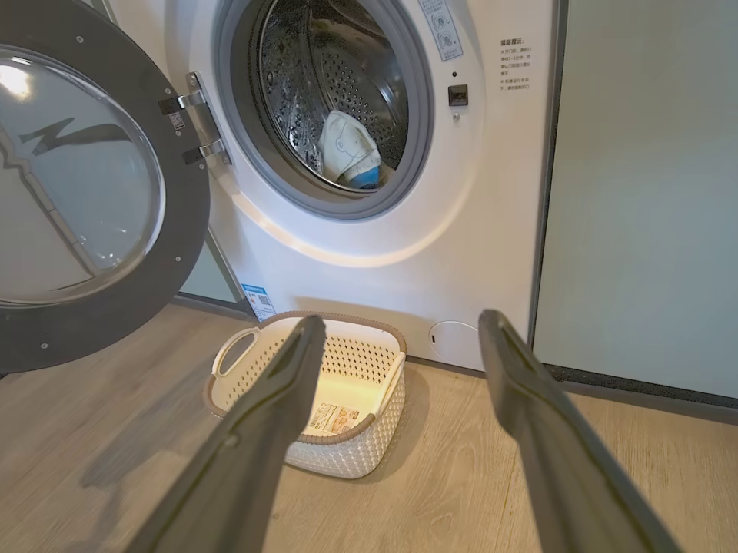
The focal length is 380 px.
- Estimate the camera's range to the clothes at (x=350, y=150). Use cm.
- The clothes at (x=350, y=150) has a depth from the camera of 69.1 centimetres.
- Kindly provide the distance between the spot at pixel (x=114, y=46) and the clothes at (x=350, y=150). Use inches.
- The straight-line distance between the spot at pixel (x=114, y=46) and the clothes at (x=350, y=150) is 14.1 inches.
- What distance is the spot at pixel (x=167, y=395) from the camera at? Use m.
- From the lens, the spot at pixel (x=167, y=395) is about 0.834 metres away.
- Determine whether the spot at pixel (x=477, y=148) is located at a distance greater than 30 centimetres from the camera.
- yep
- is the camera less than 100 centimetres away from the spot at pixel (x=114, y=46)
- yep
